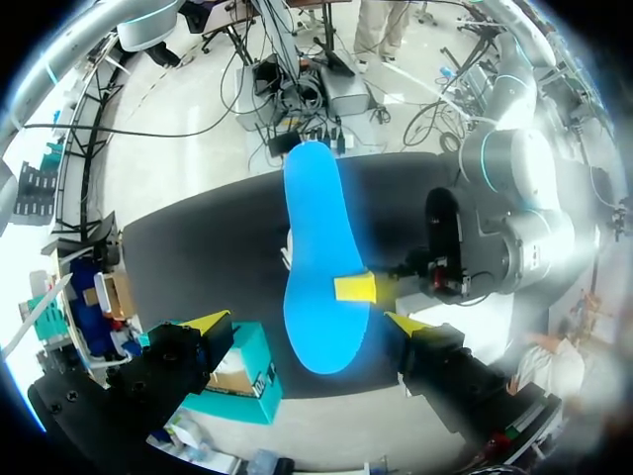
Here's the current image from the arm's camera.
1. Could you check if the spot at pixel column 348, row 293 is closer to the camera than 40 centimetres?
Yes
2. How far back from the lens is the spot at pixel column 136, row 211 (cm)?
The depth is 149.2 centimetres.
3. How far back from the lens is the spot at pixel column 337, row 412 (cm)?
The camera is 58.1 centimetres from the spot at pixel column 337, row 412.
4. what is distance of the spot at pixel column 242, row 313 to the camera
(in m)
Roughly 0.556 metres from the viewpoint.
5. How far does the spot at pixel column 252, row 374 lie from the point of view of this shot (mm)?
That's 408 millimetres.
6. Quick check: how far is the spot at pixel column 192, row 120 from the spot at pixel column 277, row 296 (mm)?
1754 millimetres
